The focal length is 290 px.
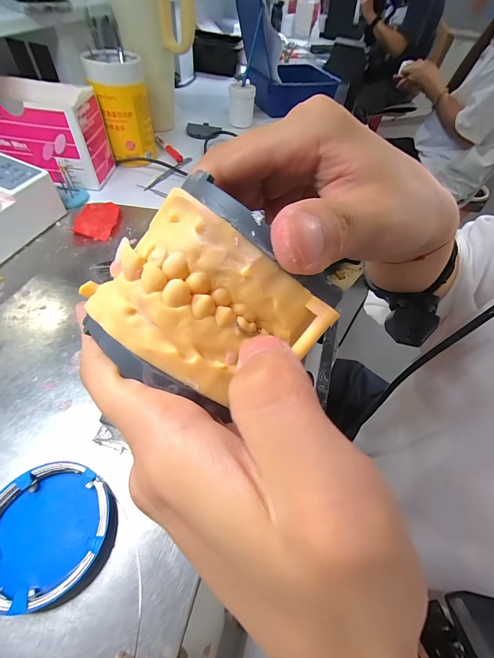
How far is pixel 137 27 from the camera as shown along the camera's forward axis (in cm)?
44.0

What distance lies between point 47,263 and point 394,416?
0.448 meters

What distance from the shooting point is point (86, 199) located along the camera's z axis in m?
0.420

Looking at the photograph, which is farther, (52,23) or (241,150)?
(52,23)

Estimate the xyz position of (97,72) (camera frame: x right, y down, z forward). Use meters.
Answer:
(-0.209, -0.360, 0.402)

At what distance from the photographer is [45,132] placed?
1.238 ft

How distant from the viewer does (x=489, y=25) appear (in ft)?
2.818

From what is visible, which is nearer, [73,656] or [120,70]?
[73,656]

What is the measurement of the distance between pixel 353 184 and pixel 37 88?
0.514 meters

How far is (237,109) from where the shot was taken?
0.594m

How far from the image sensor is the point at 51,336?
28.3 centimetres

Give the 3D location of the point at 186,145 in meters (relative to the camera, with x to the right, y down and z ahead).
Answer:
(-0.119, -0.364, 0.569)

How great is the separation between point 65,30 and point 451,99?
112.8 cm

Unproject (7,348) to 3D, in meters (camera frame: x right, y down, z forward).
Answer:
(-0.226, 0.019, 0.271)

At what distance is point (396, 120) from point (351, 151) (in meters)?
2.734

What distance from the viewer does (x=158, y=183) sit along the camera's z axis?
1.503 ft

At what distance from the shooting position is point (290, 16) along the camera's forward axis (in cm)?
114.2

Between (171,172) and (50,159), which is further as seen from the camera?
(171,172)

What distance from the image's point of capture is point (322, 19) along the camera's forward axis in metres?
1.258

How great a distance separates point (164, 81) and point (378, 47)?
1.732 m

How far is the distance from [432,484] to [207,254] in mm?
257

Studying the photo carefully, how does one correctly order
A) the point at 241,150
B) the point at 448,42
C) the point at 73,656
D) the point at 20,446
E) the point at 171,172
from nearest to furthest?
the point at 241,150 < the point at 73,656 < the point at 20,446 < the point at 171,172 < the point at 448,42

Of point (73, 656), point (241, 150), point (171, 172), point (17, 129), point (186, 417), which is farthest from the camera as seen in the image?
point (171, 172)
